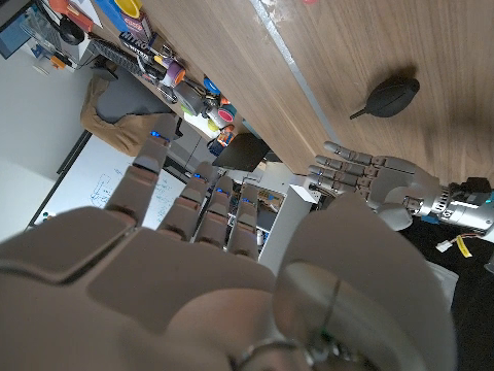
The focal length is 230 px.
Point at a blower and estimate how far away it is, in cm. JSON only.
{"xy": [387, 97], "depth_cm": 35.5}
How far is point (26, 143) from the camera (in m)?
1.662
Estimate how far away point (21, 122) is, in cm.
163.5
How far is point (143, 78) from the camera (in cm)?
109.9
